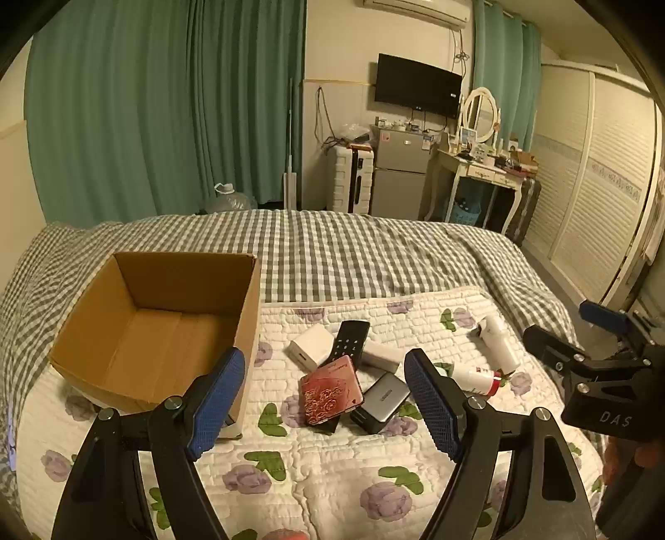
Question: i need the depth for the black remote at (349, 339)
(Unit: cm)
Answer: ~32.6 centimetres

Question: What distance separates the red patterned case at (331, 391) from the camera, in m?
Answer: ~0.272 metres

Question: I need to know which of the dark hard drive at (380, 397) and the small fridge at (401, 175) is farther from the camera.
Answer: the small fridge

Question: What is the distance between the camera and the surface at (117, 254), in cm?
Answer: ~26.5 centimetres

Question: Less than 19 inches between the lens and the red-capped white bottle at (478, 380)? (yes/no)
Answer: yes

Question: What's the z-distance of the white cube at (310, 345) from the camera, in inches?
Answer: ~12.8 inches

